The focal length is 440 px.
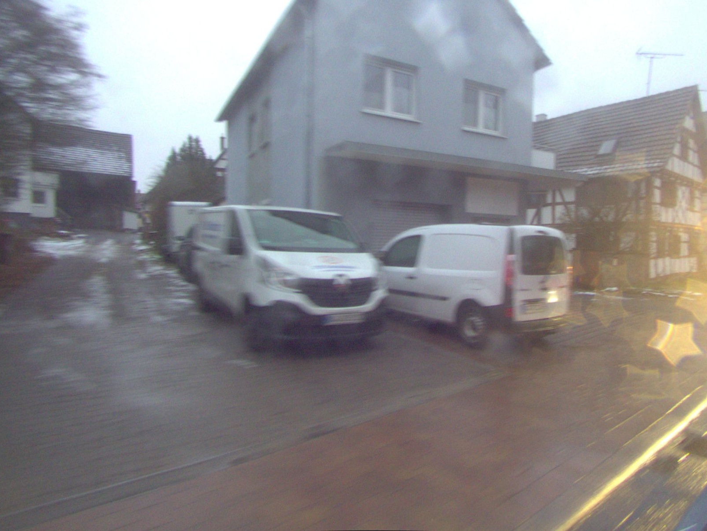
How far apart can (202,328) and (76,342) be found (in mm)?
1646

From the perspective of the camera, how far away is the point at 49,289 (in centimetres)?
1081

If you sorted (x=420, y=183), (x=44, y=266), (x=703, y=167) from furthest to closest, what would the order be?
(x=703, y=167), (x=44, y=266), (x=420, y=183)

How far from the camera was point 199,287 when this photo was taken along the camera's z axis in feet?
28.5

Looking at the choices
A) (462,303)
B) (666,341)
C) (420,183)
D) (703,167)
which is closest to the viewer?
(462,303)

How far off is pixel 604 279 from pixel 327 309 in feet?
52.4

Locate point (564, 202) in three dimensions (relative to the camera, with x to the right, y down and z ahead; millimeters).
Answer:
(10253, -2939, 20738)

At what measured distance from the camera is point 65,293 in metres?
10.3

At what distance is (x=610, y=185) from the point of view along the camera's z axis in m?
17.7

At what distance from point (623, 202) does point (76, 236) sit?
3334cm

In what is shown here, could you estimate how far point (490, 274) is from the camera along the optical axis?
239 inches

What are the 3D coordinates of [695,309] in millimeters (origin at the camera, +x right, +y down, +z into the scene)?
(9224, 1134, 11381)

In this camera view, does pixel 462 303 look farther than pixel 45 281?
No

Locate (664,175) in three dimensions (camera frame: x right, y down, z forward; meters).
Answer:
(13.49, -3.77, 18.35)

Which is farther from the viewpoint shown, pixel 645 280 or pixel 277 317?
pixel 645 280

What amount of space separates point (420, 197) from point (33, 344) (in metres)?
7.89

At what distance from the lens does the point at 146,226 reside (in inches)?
1292

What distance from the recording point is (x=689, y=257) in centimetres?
2114

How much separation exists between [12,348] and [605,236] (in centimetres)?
1836

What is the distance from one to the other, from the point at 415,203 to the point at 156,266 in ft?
35.1

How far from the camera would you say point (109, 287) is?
445 inches

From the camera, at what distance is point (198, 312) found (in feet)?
27.1

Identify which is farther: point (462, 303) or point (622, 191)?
point (622, 191)
